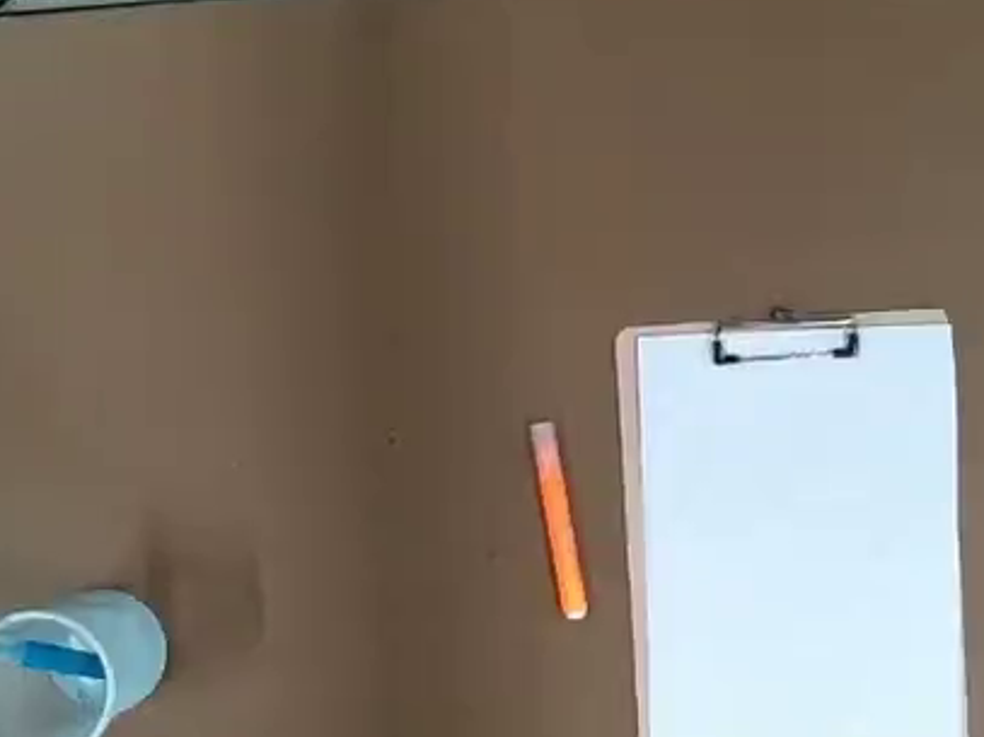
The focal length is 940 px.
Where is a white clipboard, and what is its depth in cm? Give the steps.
Pixel: (801, 549)
Opposite edges: (627, 559), (960, 539)
Span in pixels = √((960 - 627)² + (559 - 539)²) = 334 px
Physical span ≈ 22.5 cm
Distance = focal length · physical span / span in pixels = 940 · 22.5 / 334 = 63.3 cm
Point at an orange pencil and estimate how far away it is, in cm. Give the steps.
Pixel: (554, 523)
Opposite edges: (540, 424), (576, 619)
Span in pixels = √((576 - 540)² + (619 - 424)²) = 198 px
Physical span ≈ 13.2 cm
Distance = focal length · physical span / span in pixels = 940 · 13.2 / 198 = 62.7 cm
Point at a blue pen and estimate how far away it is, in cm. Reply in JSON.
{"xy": [64, 660], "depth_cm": 55.3}
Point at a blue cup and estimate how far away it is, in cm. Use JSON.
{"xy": [124, 646], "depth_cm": 56.7}
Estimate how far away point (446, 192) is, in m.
0.624
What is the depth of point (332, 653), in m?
0.631
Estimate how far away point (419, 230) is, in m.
0.624
